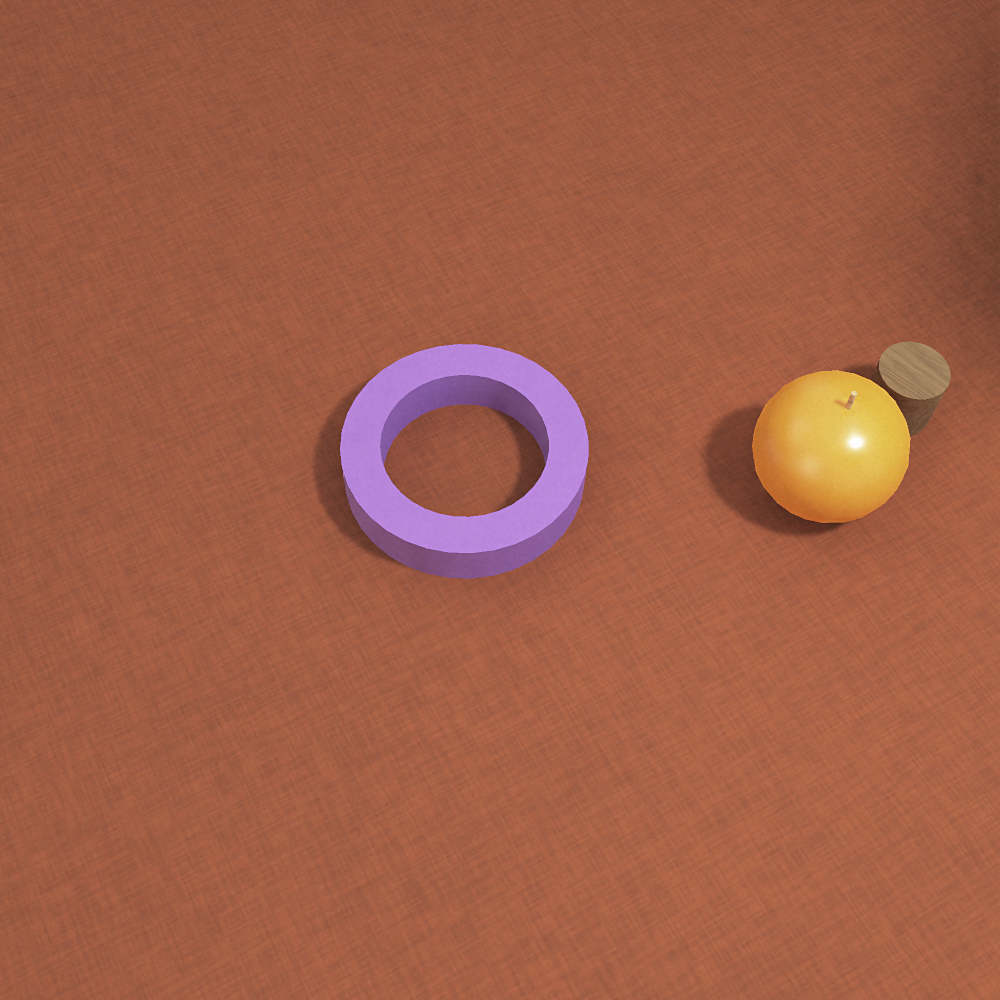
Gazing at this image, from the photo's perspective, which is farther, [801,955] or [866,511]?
[866,511]

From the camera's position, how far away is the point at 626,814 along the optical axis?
0.516 metres

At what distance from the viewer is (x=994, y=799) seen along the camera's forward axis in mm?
523

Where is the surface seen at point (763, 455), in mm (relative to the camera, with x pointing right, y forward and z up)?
(115, 560, 19)

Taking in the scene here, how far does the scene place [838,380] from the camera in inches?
21.80

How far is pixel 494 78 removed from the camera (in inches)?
28.76

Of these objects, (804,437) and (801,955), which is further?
(804,437)

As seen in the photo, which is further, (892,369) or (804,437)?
(892,369)

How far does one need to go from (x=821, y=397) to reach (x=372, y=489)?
0.198 m

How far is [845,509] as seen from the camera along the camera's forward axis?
55.1cm

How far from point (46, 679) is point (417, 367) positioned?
213mm

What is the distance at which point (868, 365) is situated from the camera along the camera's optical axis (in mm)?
633

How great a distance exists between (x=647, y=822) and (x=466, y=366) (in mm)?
222

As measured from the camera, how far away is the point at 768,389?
62.4 centimetres

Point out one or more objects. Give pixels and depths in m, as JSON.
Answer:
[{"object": "cylinder", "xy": [913, 380], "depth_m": 0.589}]

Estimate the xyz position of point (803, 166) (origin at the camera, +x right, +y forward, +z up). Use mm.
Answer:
(166, 700, 182)

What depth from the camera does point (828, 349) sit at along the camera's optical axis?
0.637 meters

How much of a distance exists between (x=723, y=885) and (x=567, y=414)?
0.706 feet
